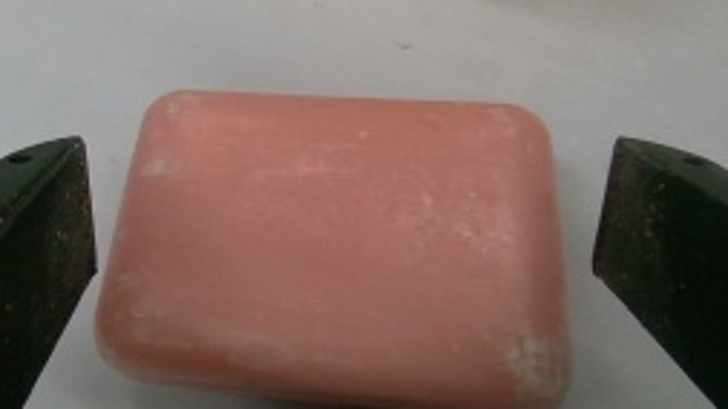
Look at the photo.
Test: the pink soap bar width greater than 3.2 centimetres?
yep
